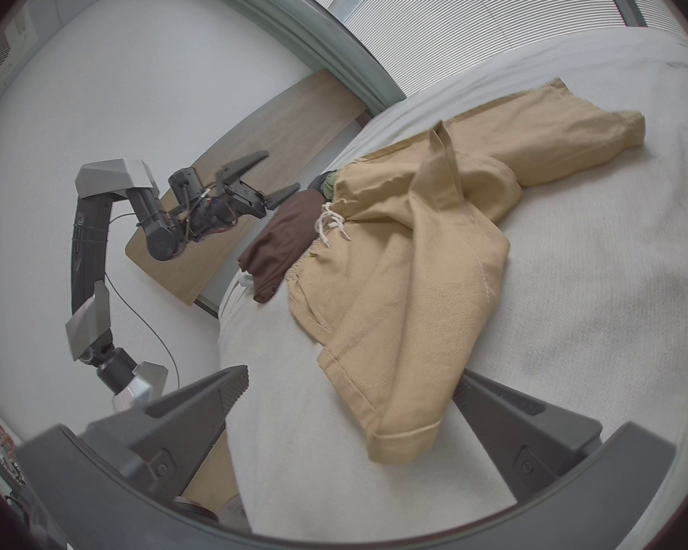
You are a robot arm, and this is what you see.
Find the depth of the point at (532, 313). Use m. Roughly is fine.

Depth: 0.09 m.

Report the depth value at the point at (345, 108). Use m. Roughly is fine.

Maybe 1.03 m.

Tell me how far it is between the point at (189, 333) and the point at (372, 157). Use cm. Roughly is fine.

104 cm

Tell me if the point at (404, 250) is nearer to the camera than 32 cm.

Yes

